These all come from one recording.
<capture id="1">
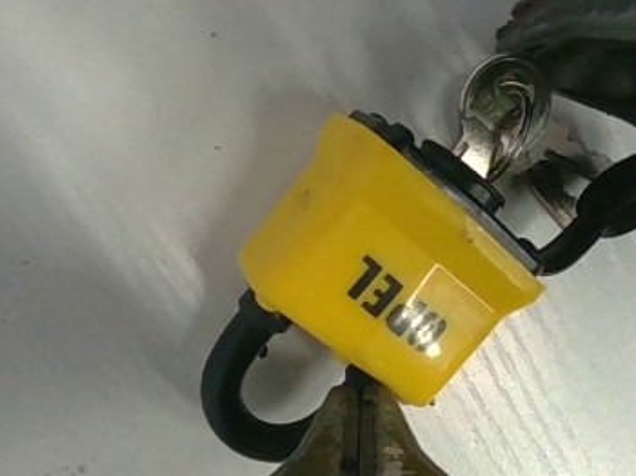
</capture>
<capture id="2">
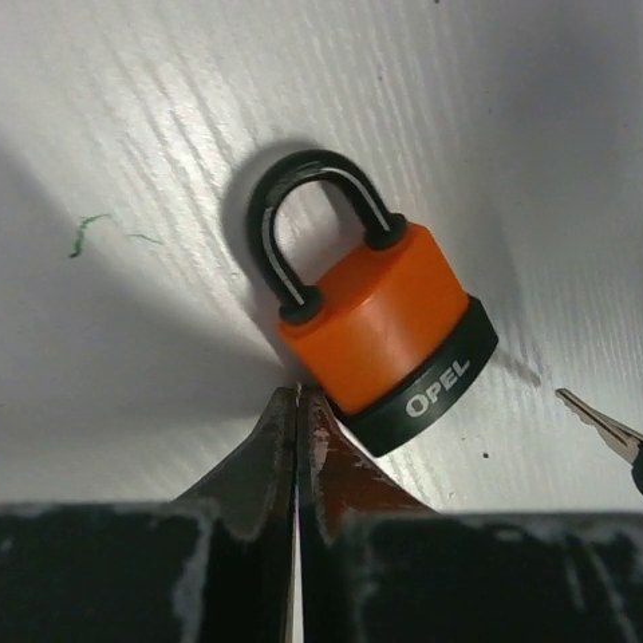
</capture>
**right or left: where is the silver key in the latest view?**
right

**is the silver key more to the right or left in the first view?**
right

